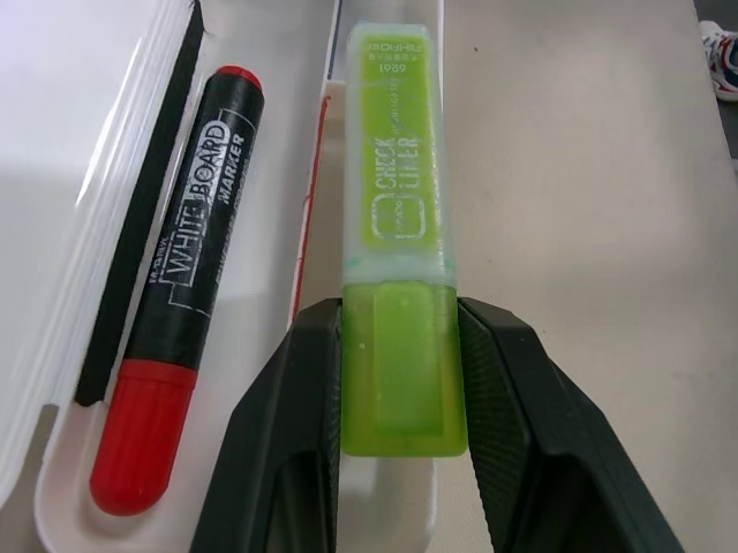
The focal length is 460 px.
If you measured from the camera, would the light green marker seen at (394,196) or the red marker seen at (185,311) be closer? the light green marker
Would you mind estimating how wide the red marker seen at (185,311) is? 1.8 cm
